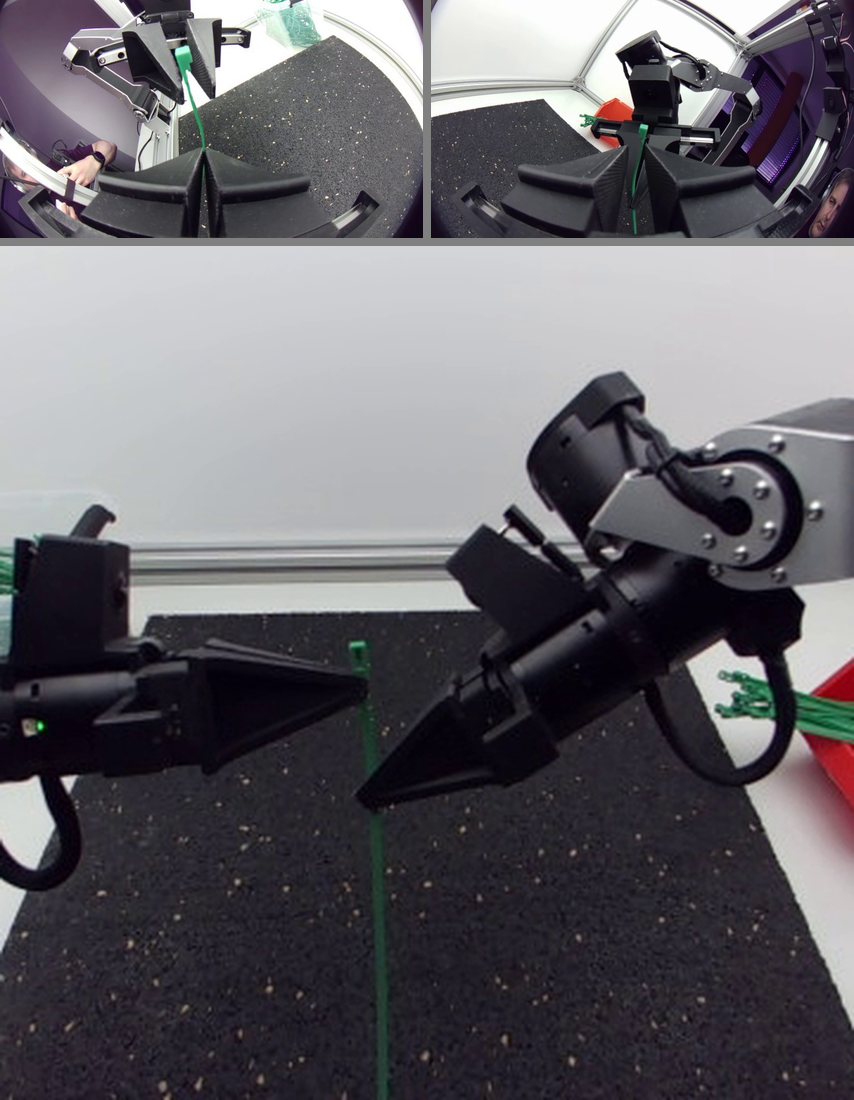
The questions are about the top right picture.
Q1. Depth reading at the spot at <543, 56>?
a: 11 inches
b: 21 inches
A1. b: 21 inches

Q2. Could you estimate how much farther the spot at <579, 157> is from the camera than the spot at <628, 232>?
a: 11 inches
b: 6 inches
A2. b: 6 inches

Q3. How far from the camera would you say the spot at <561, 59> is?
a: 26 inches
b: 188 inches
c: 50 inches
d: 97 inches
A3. a: 26 inches

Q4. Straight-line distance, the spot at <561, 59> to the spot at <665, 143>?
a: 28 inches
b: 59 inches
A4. a: 28 inches

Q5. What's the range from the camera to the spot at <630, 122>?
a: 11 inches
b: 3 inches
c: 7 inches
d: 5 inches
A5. c: 7 inches

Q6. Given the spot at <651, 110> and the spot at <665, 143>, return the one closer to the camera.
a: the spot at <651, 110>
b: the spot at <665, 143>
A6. b: the spot at <665, 143>

